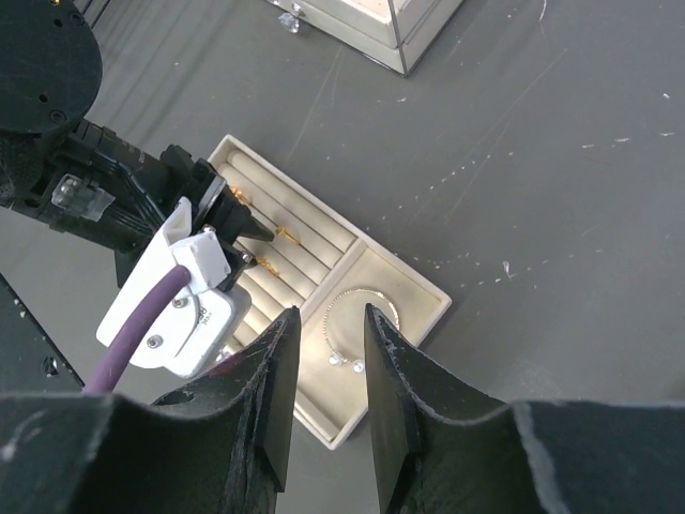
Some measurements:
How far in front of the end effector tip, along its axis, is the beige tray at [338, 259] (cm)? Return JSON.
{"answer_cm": 12.9}
